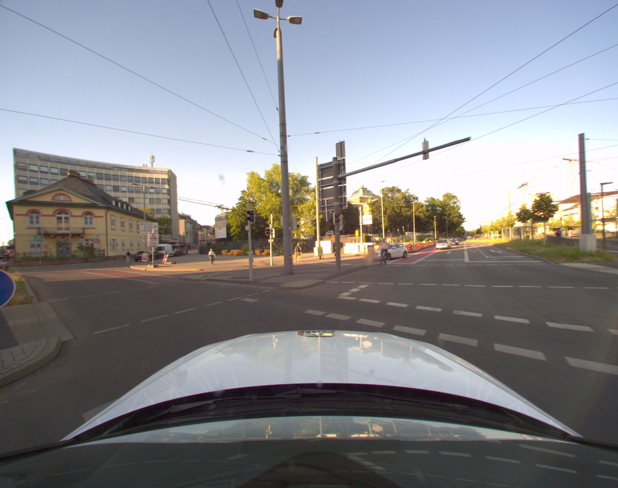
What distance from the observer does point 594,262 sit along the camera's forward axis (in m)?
10.8

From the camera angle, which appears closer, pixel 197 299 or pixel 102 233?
pixel 197 299

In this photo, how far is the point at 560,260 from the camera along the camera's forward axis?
39.6 feet

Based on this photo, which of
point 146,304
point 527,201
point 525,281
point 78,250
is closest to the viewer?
point 146,304

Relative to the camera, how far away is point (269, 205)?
54.8 metres

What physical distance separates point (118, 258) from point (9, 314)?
1791 inches

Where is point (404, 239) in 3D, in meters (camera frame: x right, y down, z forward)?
(26.29, -0.91, 66.39)

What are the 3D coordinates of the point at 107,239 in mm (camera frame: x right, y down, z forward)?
(-34884, -483, 39239)

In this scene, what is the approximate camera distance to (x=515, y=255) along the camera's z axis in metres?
16.8

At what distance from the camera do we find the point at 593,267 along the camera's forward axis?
31.2ft

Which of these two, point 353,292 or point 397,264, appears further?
point 397,264

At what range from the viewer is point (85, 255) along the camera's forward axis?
34.3 metres

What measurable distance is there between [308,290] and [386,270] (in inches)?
238

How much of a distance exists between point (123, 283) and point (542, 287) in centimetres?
1725

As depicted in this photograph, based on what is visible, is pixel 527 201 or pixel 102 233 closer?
pixel 527 201

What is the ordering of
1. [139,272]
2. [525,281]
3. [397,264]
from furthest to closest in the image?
[139,272] > [397,264] > [525,281]

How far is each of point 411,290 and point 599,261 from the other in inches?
474

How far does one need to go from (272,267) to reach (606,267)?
17.6 m

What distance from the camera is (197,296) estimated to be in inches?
294

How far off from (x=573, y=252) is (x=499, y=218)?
5396 centimetres

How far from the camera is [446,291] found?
265 inches

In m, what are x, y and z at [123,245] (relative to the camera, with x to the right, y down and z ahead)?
(-36.17, 0.55, 44.07)

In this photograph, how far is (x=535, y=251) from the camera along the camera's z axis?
16888mm
